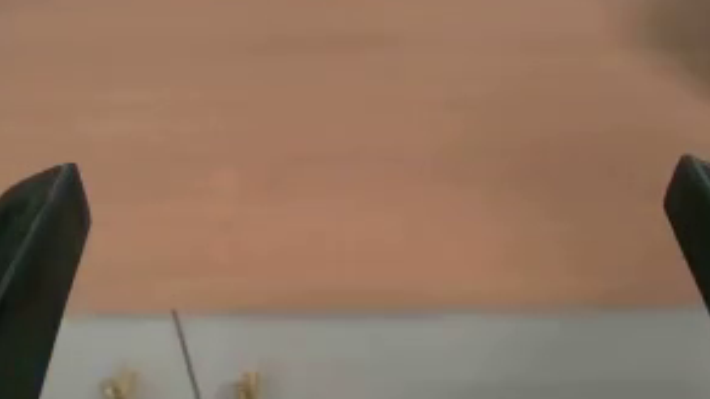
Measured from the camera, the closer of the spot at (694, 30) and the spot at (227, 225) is the spot at (227, 225).
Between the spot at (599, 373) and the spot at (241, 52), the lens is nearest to the spot at (599, 373).
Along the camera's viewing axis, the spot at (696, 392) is 0.496 m out.
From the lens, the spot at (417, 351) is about 0.462 m away.
